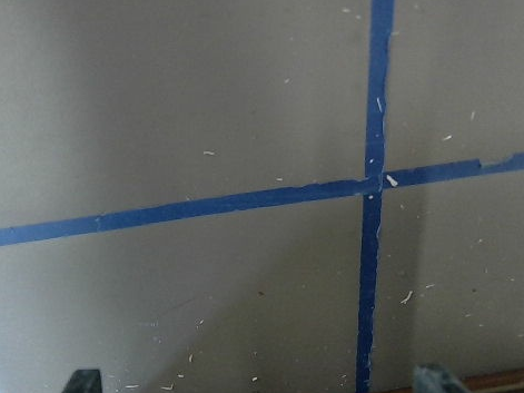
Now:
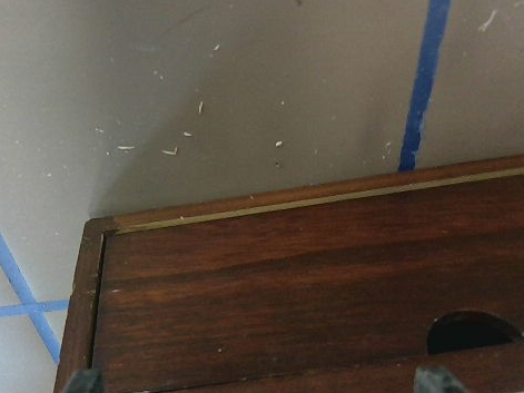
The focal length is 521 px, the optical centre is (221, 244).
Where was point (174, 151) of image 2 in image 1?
[170, 387]
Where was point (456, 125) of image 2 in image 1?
[397, 361]
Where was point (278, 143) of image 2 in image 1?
[254, 378]
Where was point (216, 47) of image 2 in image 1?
[200, 321]
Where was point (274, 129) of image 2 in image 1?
[250, 369]
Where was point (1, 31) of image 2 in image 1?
[41, 318]
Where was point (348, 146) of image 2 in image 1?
[311, 378]
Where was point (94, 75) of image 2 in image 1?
[108, 341]
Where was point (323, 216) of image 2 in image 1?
out of view
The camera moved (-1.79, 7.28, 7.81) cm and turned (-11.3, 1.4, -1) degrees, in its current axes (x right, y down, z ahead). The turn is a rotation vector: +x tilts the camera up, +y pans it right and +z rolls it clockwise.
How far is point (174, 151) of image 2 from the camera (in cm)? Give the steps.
Match in image 1: (170, 387)
Lens distortion: small
Corrected for the turn = (170, 387) rotated by (11.3, -1.4, 1) degrees = (157, 280)
Shift in y = 280 - 151 = 129 px
Pixels from centre = 280 - 244 = 36 px
Depth = (focal length * move down - pixels from centre * move ahead) / shift = (521 * 7.28 - 36 * 7.81) / 129 = (3792.88 - 281.16) / 129 = 3511.72 / 129 = 27.2 cm
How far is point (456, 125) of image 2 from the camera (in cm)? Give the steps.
Match in image 1: (397, 361)
Lens distortion: small
Corrected for the turn = (397, 361) rotated by (11.3, -1.4, 1) degrees = (378, 259)
Shift in y = 259 - 125 = 134 px
Pixels from centre = 259 - 244 = 15 px
Depth = (focal length * move down - pixels from centre * move ahead) / shift = (521 * 7.28 - 15 * 7.81) / 134 = (3792.88 - 117.15) / 134 = 3675.73 / 134 = 27.4 cm
